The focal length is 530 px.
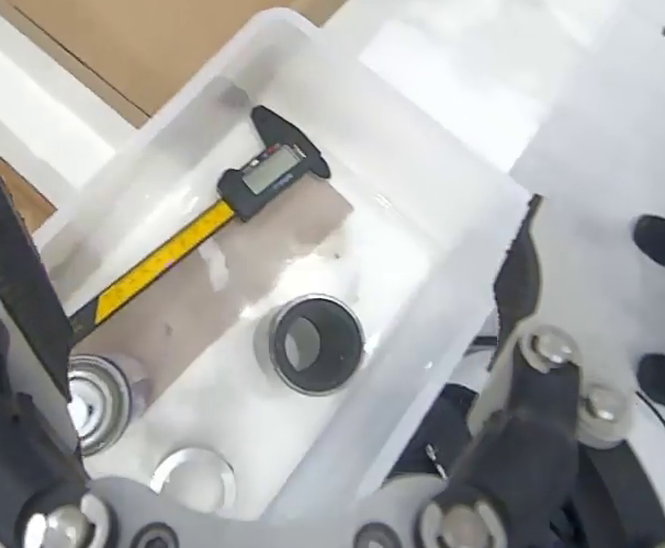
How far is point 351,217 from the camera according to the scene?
0.37 metres

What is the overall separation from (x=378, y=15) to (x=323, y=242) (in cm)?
19.9

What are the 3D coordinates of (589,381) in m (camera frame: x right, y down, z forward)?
(0.043, 0.018, 0.094)

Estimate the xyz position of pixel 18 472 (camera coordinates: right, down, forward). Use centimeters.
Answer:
(-4.2, 2.7, 7.1)

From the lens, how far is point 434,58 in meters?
0.41

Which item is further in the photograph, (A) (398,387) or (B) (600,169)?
(B) (600,169)

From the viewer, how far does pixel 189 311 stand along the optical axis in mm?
338

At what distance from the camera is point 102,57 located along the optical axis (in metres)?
0.35

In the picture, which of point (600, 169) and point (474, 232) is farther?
point (600, 169)

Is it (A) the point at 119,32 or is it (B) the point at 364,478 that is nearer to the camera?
(B) the point at 364,478

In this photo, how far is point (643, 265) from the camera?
1282mm

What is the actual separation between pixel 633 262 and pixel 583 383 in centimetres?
135.4

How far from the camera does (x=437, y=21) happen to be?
419 millimetres

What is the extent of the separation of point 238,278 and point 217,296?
0.02 m

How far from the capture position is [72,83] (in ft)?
1.13

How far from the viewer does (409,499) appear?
7.1cm

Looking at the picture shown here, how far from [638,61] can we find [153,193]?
4.954ft

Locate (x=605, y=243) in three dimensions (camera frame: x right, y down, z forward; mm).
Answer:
(633, -71, 1272)

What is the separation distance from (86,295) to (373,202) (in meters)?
0.20

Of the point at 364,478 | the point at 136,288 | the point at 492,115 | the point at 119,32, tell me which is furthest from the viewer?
the point at 492,115

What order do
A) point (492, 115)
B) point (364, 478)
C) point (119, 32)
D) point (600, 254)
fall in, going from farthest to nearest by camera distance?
1. point (600, 254)
2. point (492, 115)
3. point (119, 32)
4. point (364, 478)

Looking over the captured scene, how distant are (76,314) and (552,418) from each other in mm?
299

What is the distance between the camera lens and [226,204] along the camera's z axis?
0.34 m
